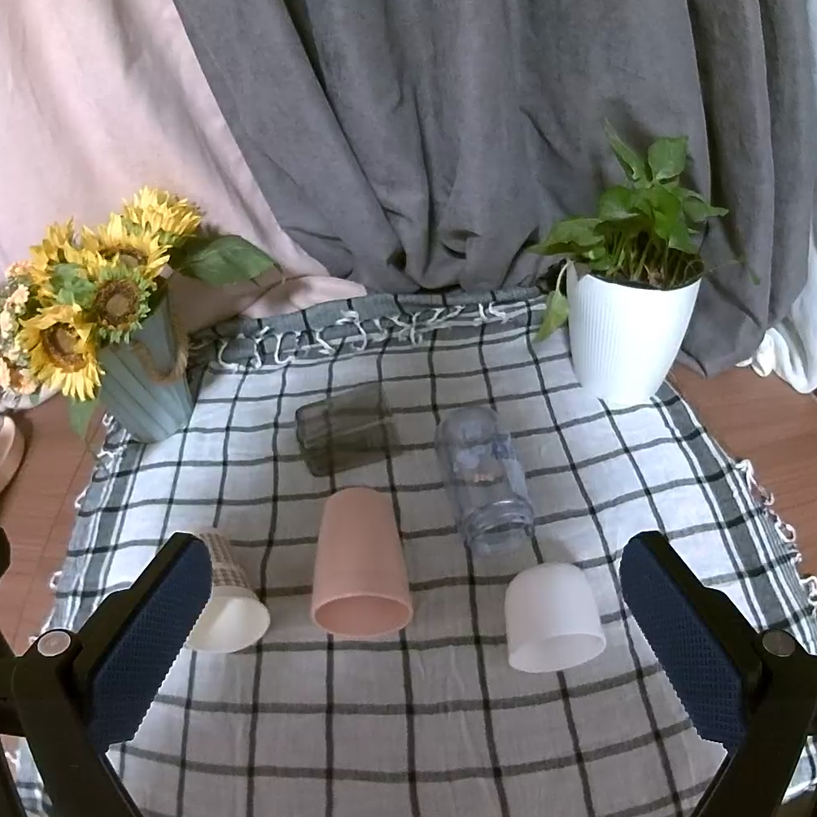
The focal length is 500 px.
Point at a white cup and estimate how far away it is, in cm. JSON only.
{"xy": [552, 615], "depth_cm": 29.9}
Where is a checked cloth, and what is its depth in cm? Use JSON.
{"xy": [408, 745], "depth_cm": 29.0}
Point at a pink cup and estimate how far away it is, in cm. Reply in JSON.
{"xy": [361, 574], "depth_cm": 33.4}
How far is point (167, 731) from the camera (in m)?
0.298
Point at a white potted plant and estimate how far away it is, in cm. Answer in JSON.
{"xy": [632, 330], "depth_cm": 44.3}
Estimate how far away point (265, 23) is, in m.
0.372
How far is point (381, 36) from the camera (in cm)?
41.6
